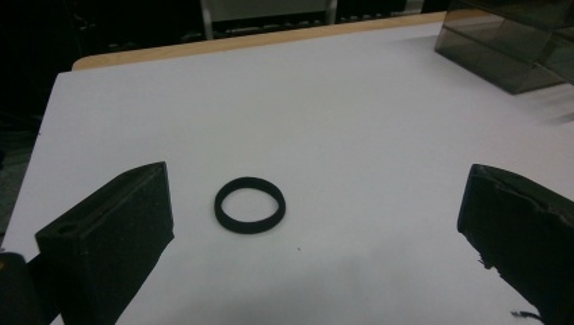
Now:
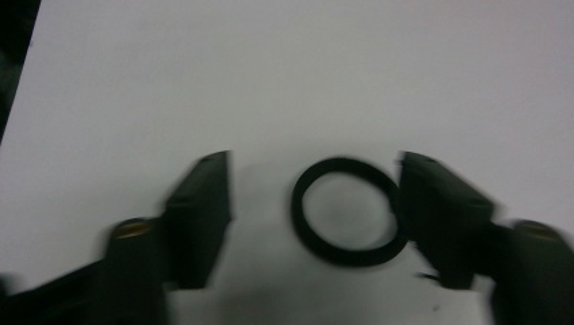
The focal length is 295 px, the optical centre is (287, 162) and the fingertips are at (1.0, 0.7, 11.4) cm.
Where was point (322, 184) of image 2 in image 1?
[234, 195]
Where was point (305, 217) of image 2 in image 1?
[222, 211]
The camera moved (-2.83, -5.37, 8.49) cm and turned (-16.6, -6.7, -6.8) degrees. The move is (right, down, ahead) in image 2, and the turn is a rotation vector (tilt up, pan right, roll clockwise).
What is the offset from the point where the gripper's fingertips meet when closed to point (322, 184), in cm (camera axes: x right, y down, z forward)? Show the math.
In image 1: (234, 195)
Lens distortion: small
With the camera's turn undone = (234, 195) rotated by (16.6, 6.7, 6.8) degrees = (270, 105)
Shift in y = 105 - 184 = -79 px
Pixels from centre = 105 - 162 = -57 px
Depth = (focal length * move down - pixels from centre * move ahead) / shift = (295 * (-5.37) - (-57) * 8.49) / (-79) = (-1584.15 - (-483.93)) / (-79) = -1100.22 / (-79) = 13.9 cm
Right of the camera = (x - centre x) * depth / focal length = (322 - 287) * 13.9 / 295 = 1.6 cm
Down from the camera = (y - centre y) * depth / focal length = (184 - 162) * 13.9 / 295 = 1.0 cm
From the fingertips = (right, down, depth) - fingertips = (1.6, 1.0, 13.9) - (1.0, 0.7, 11.4) = (0.6, 0.3, 2.5) cm
Between the fingers? no
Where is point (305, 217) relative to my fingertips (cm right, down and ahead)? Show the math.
In image 1: (222, 211)
Lens distortion: small
With the camera's turn undone = (222, 211) rotated by (16.6, 6.7, 6.8) degrees = (258, 119)
Shift in y = 119 - 217 = -98 px
Pixels from centre = 119 - 162 = -43 px
Depth = (focal length * move down - pixels from centre * move ahead) / shift = (295 * (-5.37) - (-43) * 8.49) / (-98) = (-1584.15 - (-365.07)) / (-98) = -1219.08 / (-98) = 12.4 cm
Right of the camera = (x - centre x) * depth / focal length = (305 - 287) * 12.4 / 295 = 0.8 cm
Down from the camera = (y - centre y) * depth / focal length = (217 - 162) * 12.4 / 295 = 2.3 cm
From the fingertips = (right, down, depth) - fingertips = (0.8, 2.3, 12.4) - (1.0, 0.7, 11.4) = (-0.2, 1.6, 1.0) cm
Between the fingers? no
